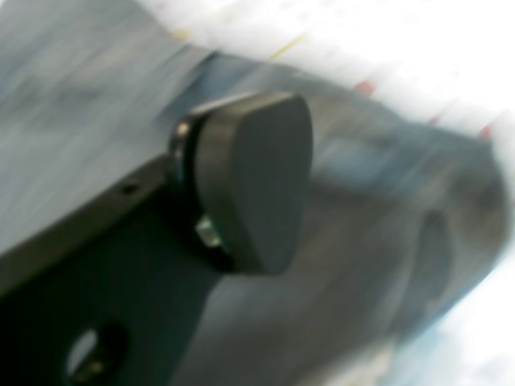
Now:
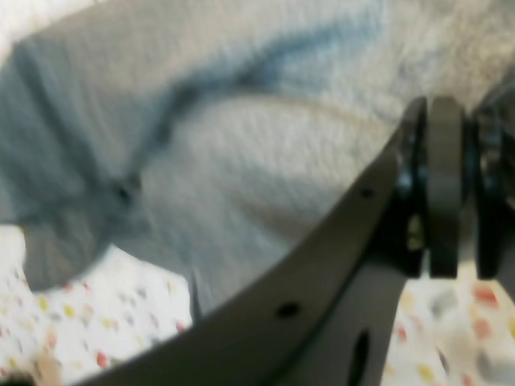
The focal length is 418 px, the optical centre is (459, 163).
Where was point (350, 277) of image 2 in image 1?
on the gripper
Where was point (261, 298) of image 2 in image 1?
on the gripper
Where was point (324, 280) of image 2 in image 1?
on the gripper
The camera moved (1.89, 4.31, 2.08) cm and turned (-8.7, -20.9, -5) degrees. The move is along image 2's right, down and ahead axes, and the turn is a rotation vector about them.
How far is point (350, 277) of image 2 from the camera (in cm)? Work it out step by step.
Same point in image 1: it moves with the camera, so can't triangulate
Depth by eye ~ 6.5 cm
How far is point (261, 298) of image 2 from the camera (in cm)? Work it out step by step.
Same point in image 1: it moves with the camera, so can't triangulate
Depth by eye ~ 6.0 cm
